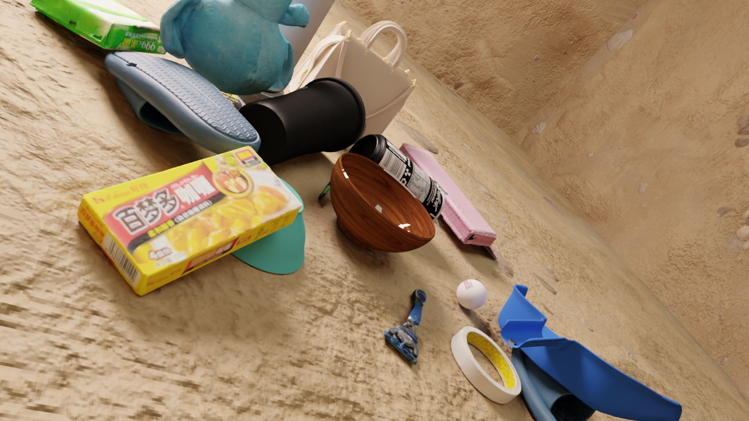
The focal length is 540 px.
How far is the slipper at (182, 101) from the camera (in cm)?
52.6
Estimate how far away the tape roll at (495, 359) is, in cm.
61.9
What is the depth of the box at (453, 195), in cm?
99.8
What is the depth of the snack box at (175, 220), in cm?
41.0
